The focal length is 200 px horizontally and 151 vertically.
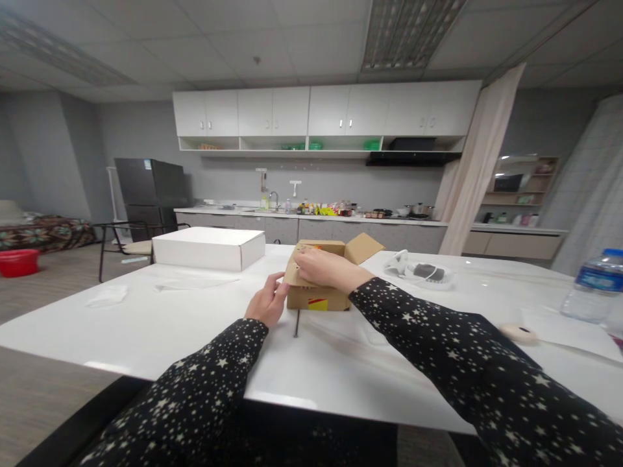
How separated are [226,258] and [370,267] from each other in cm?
52.9

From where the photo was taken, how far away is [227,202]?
2989mm

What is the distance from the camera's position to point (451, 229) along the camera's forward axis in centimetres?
221.2

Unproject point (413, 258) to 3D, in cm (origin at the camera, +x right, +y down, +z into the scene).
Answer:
(64.6, 21.1, 130.3)

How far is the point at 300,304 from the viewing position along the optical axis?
48.1 centimetres

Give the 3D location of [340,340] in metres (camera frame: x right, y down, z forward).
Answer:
(0.054, 0.271, 0.383)

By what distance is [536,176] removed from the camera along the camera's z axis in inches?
101.61

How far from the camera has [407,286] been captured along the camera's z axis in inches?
26.17

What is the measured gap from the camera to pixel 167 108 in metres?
2.430

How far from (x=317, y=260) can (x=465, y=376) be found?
0.228m

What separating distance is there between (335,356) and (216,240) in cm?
58.7

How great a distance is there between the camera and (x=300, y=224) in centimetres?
240.1

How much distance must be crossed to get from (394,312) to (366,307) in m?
0.036

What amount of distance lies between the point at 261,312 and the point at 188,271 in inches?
18.86

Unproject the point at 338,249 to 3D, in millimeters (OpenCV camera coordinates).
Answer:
(85, 66, 642)

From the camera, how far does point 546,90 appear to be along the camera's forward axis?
1.978 meters

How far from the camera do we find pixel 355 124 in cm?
218.5
